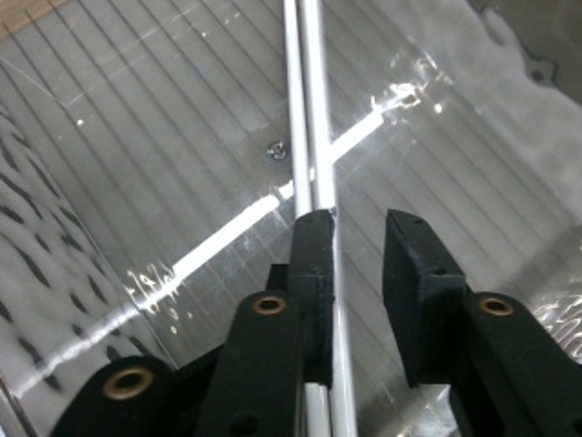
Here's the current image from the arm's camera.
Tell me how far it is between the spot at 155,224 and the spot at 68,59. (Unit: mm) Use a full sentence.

The spot at 68,59 lies at a distance from the spot at 155,224 of about 81 mm.

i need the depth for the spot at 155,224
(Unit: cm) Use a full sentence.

The distance between the lens and the spot at 155,224 is 15.4 cm.

